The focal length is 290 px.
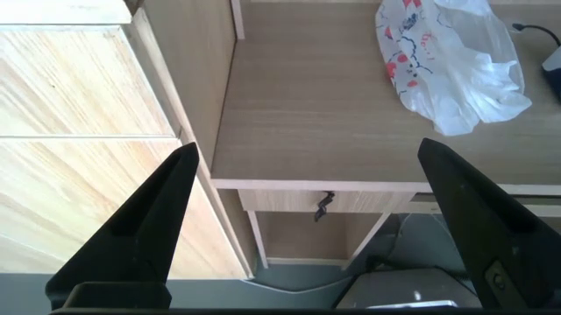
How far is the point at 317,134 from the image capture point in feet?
1.457

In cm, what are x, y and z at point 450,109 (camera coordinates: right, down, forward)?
(24.7, -7.8, 41.6)

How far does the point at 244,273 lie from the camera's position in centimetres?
87.4

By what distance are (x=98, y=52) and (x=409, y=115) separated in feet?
1.407

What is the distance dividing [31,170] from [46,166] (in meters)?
0.027

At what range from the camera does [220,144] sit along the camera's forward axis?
17.02 inches

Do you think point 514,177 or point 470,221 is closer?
point 470,221

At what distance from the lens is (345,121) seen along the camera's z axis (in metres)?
0.459

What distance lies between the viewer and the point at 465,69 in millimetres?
365

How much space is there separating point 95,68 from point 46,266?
1.026 meters

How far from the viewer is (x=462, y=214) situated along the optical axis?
9.8cm

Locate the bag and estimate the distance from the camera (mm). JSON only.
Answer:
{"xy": [447, 60], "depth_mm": 390}

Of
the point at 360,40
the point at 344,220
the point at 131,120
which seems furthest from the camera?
the point at 344,220

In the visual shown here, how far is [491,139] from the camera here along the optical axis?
443 mm

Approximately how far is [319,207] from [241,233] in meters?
0.284

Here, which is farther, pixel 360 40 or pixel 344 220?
pixel 344 220

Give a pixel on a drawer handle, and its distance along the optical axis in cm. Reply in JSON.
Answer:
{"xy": [323, 207], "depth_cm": 44.9}

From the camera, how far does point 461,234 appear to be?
0.099 m

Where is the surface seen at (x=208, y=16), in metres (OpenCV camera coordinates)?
(-0.094, -0.193, 0.376)
